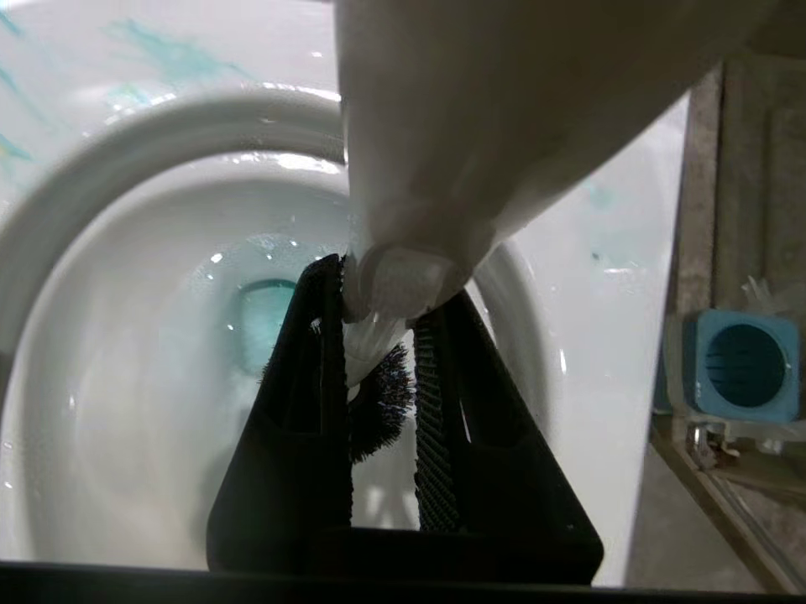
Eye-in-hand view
Prompt: I'm about to grab the blue holder. How wide is it? [mm]
Response: 107 mm

Prompt: What's the camera depth reading for the blue holder? [mm]
Response: 517 mm

